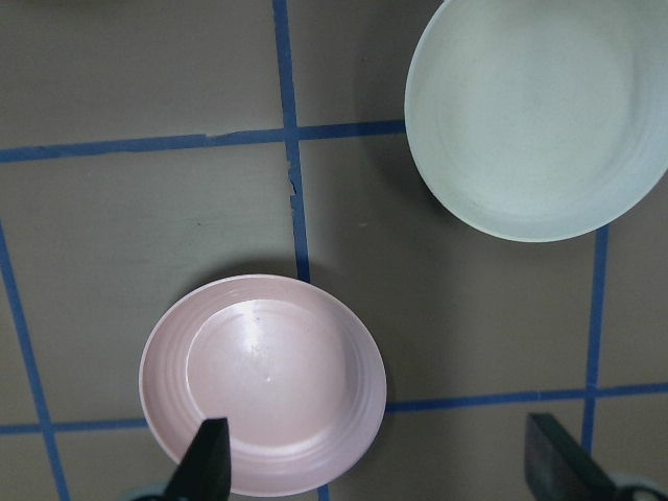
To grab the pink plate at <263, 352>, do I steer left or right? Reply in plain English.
In this image, the pink plate at <263, 352> sits on the gripper's left.
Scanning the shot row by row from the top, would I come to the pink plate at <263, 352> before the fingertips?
Yes.
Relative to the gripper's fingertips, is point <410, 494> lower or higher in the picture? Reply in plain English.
In the picture, point <410, 494> appears lower than the gripper's fingertips.
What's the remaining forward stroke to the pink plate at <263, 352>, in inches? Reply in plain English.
Ignoring sideways offset, the pink plate at <263, 352> is ahead of the fingertips along the gripper's pointing direction by 9.9 in.
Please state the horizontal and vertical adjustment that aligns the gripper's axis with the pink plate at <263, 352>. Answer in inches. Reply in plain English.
To center the pink plate at <263, 352> on the tool axis, the gripper moves 3.0 in left and 2.2 in down.
